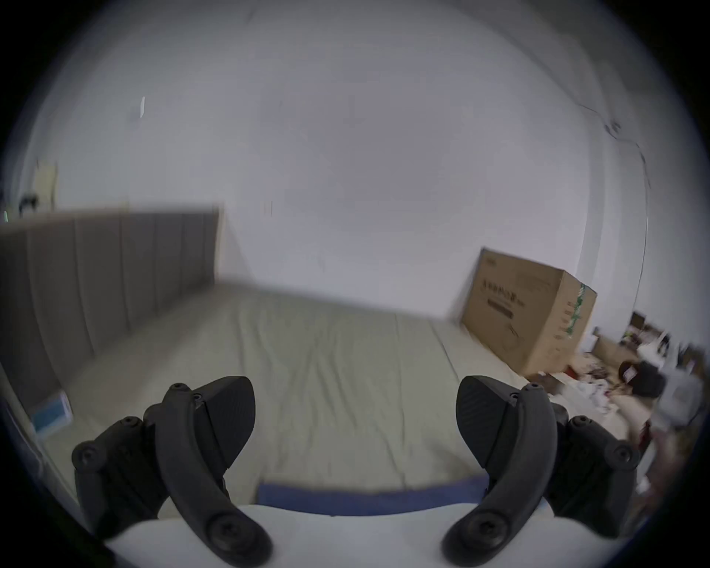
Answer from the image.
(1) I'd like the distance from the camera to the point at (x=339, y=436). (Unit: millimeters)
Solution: about 356 mm
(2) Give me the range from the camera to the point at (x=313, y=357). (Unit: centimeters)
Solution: about 60.4 cm
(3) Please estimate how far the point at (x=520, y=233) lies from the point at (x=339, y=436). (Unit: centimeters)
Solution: about 158.9 cm
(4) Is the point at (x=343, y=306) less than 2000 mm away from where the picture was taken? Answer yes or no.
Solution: yes
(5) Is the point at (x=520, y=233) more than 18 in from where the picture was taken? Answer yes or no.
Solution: yes
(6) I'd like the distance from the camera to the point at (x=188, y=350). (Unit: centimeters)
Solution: about 44.5 cm
